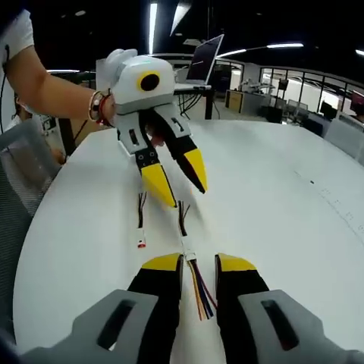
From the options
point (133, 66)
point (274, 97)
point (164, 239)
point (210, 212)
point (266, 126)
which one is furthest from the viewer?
point (274, 97)

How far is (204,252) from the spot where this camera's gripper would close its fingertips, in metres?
0.052

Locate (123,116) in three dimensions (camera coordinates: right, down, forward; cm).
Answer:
(-7.5, -8.2, 18.1)

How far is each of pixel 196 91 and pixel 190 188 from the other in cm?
45.9

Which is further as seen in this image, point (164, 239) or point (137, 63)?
point (164, 239)

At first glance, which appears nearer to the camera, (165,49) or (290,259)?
(290,259)

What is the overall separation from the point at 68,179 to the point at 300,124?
5.189 m

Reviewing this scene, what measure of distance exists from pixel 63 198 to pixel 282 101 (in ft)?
19.074

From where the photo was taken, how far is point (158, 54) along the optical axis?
4.742 meters

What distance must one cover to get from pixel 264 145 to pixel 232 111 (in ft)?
15.816

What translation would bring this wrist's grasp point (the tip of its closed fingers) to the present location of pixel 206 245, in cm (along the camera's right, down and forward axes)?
(0.7, 1.8, 5.4)

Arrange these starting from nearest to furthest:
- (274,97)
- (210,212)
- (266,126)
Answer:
(210,212) < (266,126) < (274,97)

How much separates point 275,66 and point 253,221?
6957 mm

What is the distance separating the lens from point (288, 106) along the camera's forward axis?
4.031 meters

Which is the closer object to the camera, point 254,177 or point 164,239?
point 164,239

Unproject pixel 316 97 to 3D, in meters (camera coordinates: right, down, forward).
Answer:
(4.534, -2.991, 3.448)

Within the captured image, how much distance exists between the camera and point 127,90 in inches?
5.88

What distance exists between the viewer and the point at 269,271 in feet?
0.465

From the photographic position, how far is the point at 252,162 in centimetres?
34.7

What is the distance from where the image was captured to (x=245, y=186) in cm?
27.2

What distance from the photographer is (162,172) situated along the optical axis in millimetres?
164

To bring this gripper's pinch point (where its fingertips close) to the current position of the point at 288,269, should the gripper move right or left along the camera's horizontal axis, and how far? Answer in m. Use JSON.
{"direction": "right", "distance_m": 0.103}

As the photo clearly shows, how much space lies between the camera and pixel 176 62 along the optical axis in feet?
16.055

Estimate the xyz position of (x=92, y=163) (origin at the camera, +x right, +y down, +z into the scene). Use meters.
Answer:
(-0.222, -0.046, 0.350)

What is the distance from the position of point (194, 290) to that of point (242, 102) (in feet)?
16.812

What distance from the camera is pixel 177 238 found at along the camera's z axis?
18.9 centimetres

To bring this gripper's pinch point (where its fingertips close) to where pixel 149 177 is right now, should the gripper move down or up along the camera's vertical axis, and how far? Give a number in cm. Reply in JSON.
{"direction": "up", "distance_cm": 6.2}
